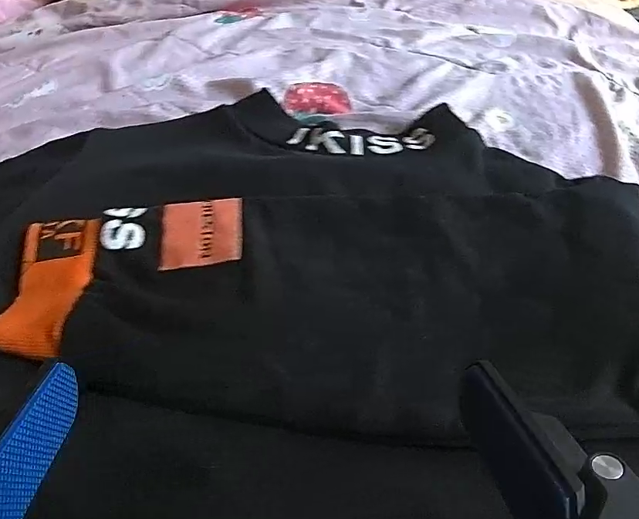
Operator: how about pixel [625, 315], is it farther than 10 inches from the camera
Robot: no
Operator: how about pixel [559, 392], is it farther than 4 inches from the camera
Robot: yes
Operator: how about pixel [217, 488], is it farther than 3 inches from the camera
Robot: yes
Operator: how about pixel [585, 131], is it farther than 22 inches from the camera
Robot: no
Operator: how about pixel [37, 89], is it farther than 35 inches from the camera
Robot: no
Operator: how about pixel [426, 184], is it farther than 4.6 inches from the camera
Robot: yes
Operator: How far back from the lens is pixel [51, 311]? A rough figure will do.
Robot: 8 inches.
